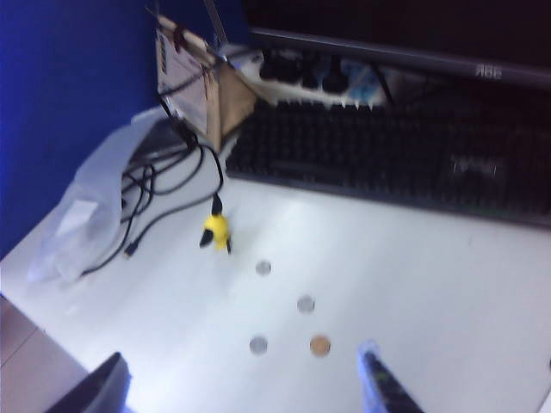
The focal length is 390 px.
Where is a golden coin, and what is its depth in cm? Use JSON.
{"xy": [321, 346], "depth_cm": 39.5}
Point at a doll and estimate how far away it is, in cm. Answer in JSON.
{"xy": [216, 231], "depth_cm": 46.2}
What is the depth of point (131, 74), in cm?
61.6
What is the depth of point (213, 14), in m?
0.57
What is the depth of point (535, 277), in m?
0.39
